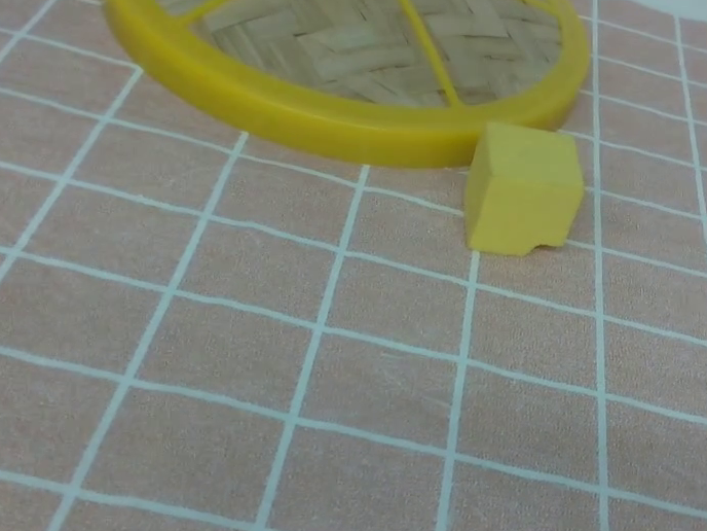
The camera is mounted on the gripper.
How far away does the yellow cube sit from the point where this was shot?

32.5 centimetres

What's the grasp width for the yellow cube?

4.2 centimetres

